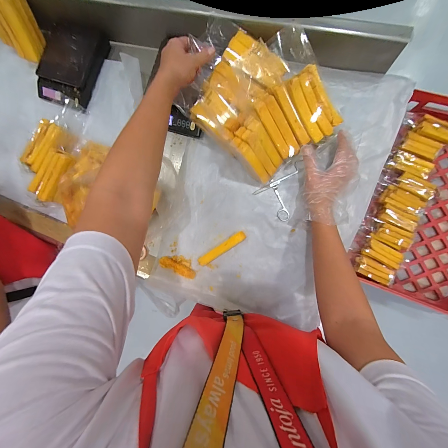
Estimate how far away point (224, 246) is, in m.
0.49
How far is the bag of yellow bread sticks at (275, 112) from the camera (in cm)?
44.2
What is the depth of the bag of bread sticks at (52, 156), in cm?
56.3
